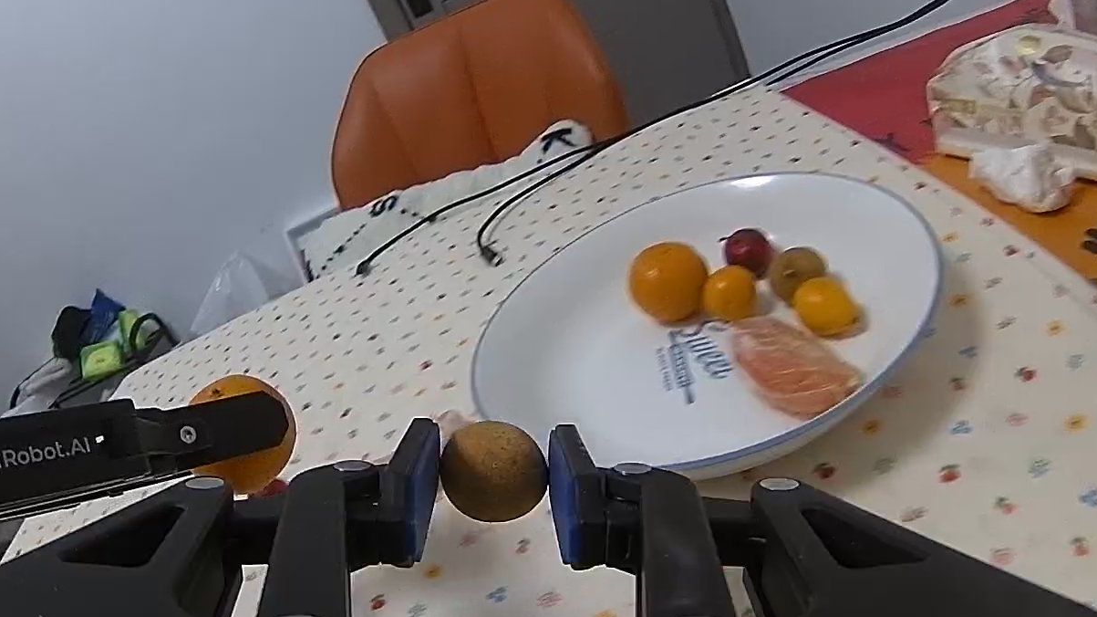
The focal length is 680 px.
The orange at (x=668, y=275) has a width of 0.035 metres.
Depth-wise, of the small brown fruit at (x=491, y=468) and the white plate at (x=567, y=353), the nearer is the small brown fruit.
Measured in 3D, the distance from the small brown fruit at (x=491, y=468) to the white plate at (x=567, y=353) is 0.209 metres.
